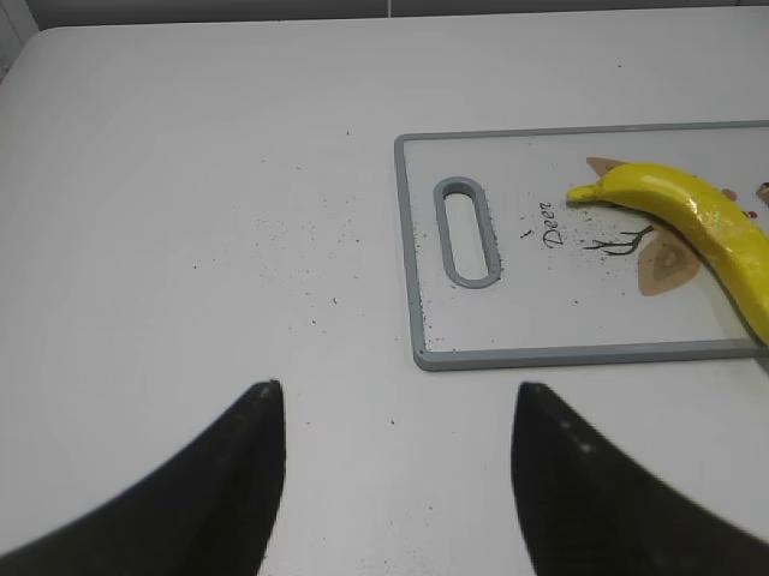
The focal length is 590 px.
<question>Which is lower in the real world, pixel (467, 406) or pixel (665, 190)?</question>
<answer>pixel (467, 406)</answer>
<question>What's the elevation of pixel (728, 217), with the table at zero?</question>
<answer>0.037 m</answer>
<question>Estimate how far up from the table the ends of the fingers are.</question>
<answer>0.221 m</answer>
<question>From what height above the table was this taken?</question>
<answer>0.335 m</answer>
